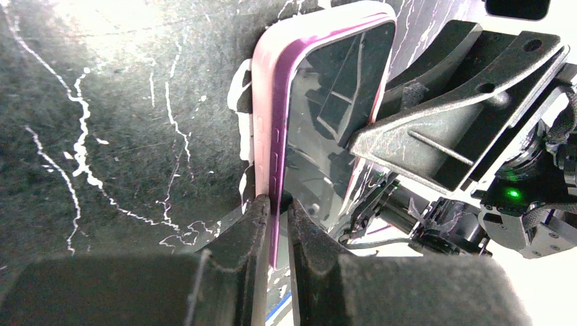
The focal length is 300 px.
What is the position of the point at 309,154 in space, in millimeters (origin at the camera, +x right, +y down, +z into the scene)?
(12, -5, 133)

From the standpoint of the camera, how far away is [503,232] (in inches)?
10.46

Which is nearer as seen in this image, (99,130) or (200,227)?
(99,130)

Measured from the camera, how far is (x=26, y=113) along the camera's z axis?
0.204 feet

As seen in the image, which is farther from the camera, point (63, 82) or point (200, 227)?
point (200, 227)

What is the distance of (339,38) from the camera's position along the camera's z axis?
102 mm

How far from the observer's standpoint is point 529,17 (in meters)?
0.188

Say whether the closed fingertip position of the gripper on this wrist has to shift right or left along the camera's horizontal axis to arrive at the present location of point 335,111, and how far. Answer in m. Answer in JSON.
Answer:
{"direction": "right", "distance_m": 0.025}

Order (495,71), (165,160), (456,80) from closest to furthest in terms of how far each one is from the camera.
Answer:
1. (165,160)
2. (495,71)
3. (456,80)

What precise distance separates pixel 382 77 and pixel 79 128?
12.3cm

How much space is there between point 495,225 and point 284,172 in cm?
24.5

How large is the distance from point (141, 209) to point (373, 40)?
0.108 m

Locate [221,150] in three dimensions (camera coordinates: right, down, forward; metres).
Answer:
(-0.025, -0.006, 0.117)

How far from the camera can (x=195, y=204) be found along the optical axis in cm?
12.2

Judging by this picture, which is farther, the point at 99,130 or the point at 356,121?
the point at 356,121

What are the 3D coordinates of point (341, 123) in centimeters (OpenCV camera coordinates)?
(2.8, -2.0, 13.8)

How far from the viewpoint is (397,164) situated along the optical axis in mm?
166

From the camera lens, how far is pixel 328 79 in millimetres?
112

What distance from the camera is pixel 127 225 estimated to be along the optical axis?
3.91 inches

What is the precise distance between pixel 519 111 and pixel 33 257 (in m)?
0.222

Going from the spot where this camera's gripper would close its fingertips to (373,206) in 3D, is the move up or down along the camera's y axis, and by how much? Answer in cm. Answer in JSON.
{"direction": "down", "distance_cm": 3.9}

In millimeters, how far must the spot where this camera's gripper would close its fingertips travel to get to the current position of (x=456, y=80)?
143

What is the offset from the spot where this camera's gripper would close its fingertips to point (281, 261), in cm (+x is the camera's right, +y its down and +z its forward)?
(0.1, 4.0, 3.0)

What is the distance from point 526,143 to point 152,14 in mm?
241

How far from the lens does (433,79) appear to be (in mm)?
189

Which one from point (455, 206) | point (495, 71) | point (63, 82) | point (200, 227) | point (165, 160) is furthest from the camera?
point (455, 206)

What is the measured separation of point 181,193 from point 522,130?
189mm
